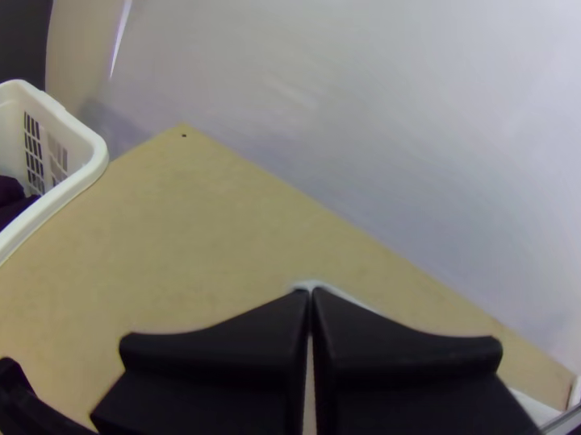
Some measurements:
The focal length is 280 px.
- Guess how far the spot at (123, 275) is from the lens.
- Approximately 193 millimeters
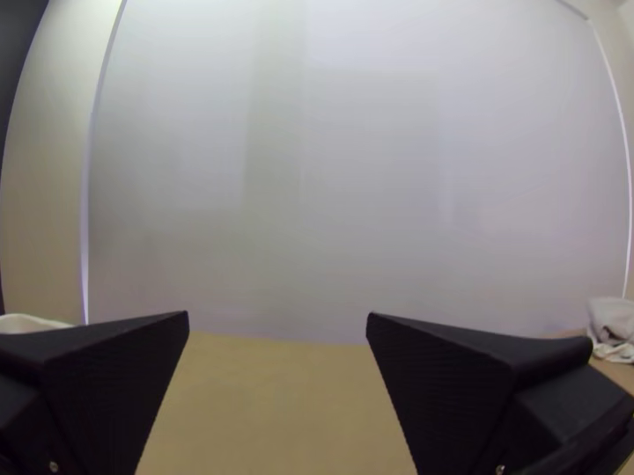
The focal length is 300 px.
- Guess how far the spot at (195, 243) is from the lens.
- Approximately 671 millimeters
